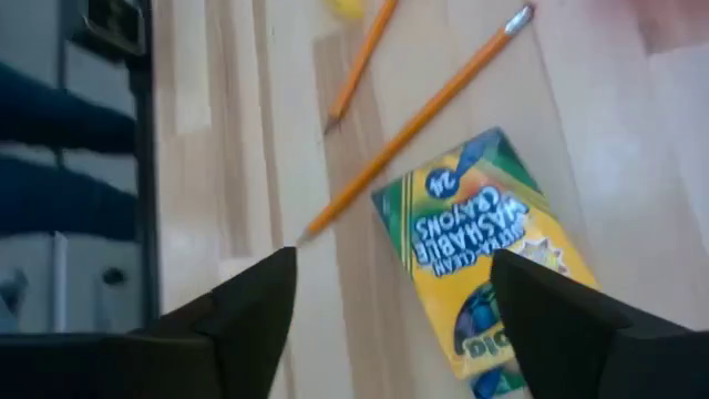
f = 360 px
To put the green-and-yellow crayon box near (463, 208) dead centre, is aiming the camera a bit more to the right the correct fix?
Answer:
yes
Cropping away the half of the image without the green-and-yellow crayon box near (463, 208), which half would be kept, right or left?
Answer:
right
